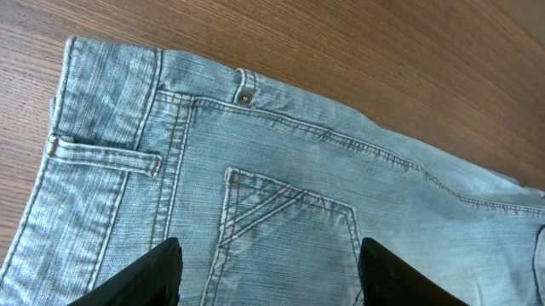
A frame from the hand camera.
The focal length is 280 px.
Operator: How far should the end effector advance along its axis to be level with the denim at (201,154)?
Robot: Roughly 0.113 m ahead of the tips.
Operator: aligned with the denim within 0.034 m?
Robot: no
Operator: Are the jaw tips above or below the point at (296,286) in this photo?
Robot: In the photo, the jaw tips are above the point at (296,286).
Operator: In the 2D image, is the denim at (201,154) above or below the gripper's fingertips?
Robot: In the 2D image, the denim at (201,154) is above the gripper's fingertips.
